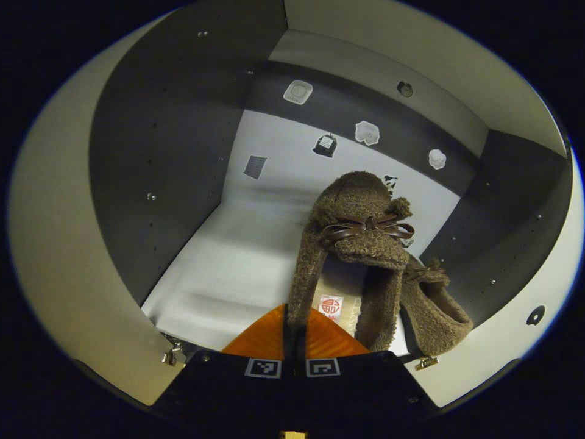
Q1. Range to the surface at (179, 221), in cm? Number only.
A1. 19.9

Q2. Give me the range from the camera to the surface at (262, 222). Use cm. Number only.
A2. 35.0

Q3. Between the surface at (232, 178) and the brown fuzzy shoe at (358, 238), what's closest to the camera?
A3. brown fuzzy shoe at (358, 238)

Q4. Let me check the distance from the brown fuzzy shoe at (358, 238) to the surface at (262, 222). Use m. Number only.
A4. 0.249

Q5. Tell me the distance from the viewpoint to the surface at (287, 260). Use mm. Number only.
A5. 286

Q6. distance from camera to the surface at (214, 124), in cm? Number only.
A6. 19.5

